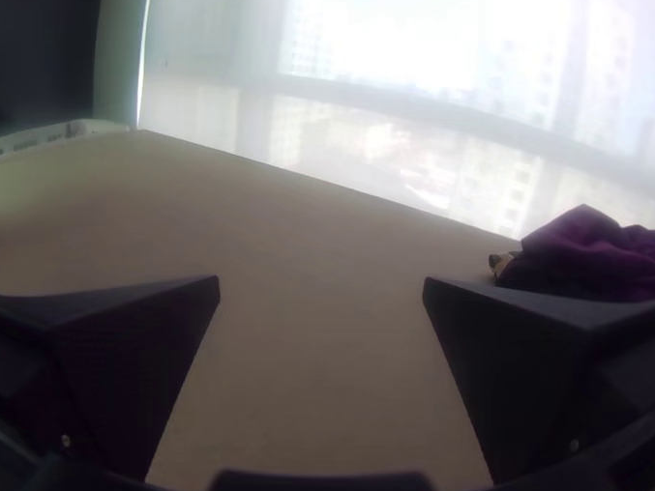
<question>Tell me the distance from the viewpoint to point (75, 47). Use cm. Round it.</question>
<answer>Approximately 110 cm.</answer>
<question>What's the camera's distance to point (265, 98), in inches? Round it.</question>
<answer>Around 33 in.</answer>
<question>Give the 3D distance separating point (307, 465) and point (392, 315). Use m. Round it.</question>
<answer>They're about 0.17 m apart.</answer>
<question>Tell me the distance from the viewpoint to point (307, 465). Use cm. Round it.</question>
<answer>It's roughly 17 cm from the lens.</answer>
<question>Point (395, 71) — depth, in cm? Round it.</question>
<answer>Approximately 67 cm.</answer>
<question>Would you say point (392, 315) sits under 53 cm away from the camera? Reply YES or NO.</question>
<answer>YES.</answer>
